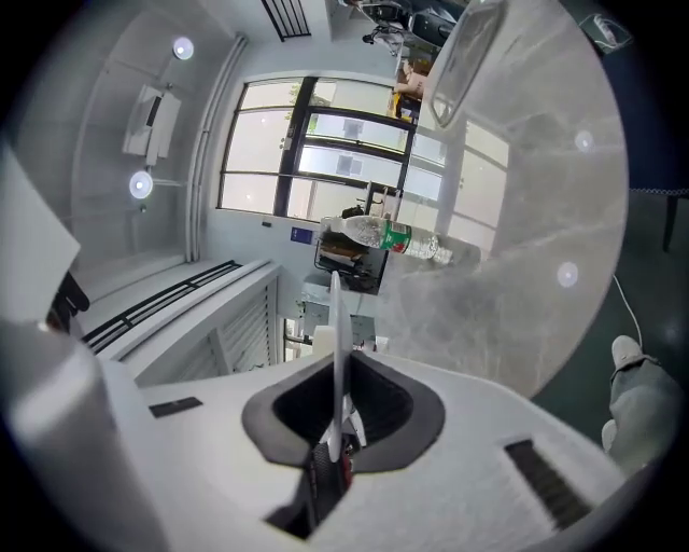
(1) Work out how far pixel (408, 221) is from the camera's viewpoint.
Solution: Estimated at 534 millimeters.
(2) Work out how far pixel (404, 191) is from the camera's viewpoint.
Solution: Estimated at 630 millimeters.
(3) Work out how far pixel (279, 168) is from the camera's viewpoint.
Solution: Estimated at 3065 millimeters.
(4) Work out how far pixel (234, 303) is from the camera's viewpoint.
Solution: Estimated at 2095 millimeters.
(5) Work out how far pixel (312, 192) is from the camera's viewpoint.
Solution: Estimated at 3259 millimeters.
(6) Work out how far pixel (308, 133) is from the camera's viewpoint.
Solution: Estimated at 2788 millimeters.
